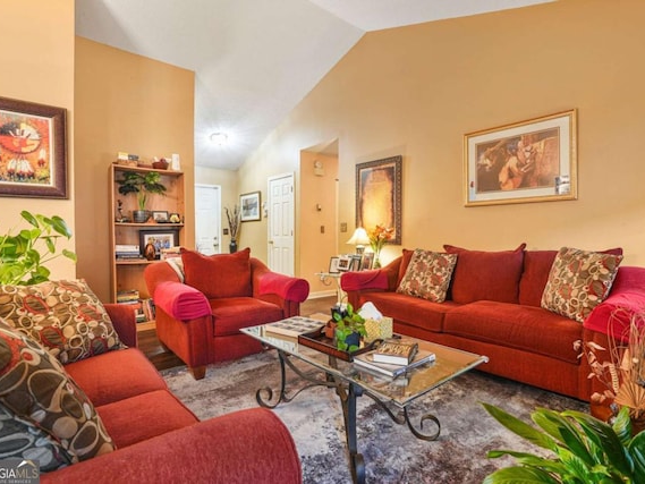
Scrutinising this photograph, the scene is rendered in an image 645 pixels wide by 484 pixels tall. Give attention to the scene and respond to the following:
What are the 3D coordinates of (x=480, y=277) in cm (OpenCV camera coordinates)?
(129, 29, 282)

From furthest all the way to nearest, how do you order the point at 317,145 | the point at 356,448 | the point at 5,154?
the point at 317,145 → the point at 5,154 → the point at 356,448

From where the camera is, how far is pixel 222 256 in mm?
3153

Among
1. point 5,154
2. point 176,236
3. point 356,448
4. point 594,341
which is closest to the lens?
point 356,448

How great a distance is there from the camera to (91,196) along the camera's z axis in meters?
3.62

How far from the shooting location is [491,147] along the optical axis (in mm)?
3201

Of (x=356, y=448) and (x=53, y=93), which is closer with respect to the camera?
(x=356, y=448)

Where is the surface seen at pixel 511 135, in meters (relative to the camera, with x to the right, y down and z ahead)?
(1.68, -0.94, 3.06)

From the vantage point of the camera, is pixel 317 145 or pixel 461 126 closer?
pixel 461 126

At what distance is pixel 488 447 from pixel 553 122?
2523 millimetres

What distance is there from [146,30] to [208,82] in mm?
950

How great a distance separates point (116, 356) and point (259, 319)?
109cm

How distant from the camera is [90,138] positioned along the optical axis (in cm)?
361

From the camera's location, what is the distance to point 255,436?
0.74 m

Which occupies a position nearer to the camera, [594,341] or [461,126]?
[594,341]

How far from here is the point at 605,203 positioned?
257cm

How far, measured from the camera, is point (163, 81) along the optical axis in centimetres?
403

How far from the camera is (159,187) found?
3.99 m

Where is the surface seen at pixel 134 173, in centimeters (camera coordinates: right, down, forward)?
(-202, -73, 379)

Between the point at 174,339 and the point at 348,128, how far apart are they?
3.35 meters

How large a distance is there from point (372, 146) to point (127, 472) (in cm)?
415

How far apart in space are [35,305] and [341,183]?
3771 millimetres

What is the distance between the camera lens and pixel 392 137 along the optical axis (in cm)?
409
